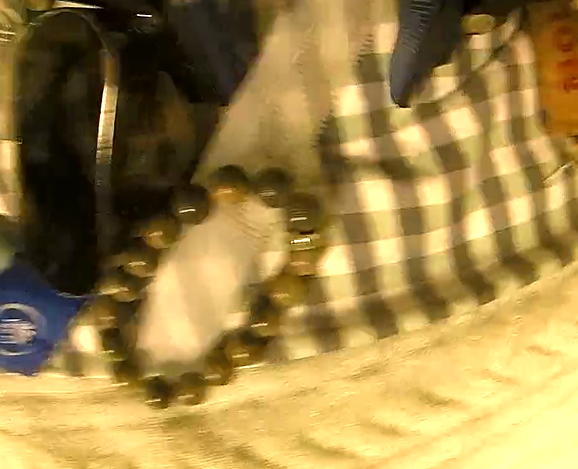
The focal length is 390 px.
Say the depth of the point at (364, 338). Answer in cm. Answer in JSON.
{"estimate_cm": 10.9}
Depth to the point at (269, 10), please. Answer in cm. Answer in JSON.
{"estimate_cm": 10.1}
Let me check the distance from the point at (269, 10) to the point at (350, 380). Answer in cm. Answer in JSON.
{"estimate_cm": 11.2}
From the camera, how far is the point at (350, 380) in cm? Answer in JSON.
{"estimate_cm": 10.8}
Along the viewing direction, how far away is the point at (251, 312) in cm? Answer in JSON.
{"estimate_cm": 10.9}
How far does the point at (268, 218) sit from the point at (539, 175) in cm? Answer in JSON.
{"estimate_cm": 9.4}
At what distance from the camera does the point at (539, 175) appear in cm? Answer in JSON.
{"estimate_cm": 11.3}
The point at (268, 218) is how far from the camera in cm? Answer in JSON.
{"estimate_cm": 10.7}
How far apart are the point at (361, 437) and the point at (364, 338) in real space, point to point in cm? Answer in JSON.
{"estimate_cm": 3.5}
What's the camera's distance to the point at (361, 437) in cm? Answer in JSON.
{"estimate_cm": 11.1}
